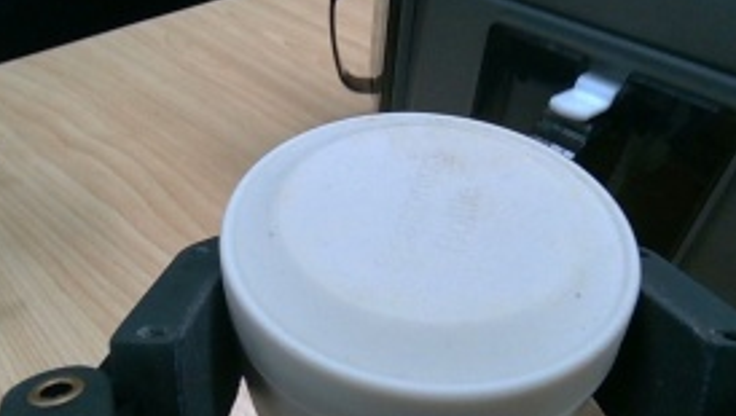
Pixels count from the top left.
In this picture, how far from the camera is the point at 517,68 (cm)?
Around 19.4 centimetres.
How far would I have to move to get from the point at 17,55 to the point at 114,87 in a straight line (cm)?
Estimated: 89.3 centimetres.
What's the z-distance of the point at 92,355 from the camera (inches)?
Roughly 9.0 inches.
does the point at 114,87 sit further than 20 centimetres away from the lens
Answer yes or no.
yes
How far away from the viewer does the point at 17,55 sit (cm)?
I'd estimate 110.4 centimetres.
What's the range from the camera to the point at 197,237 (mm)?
Roughly 283 millimetres from the viewpoint.
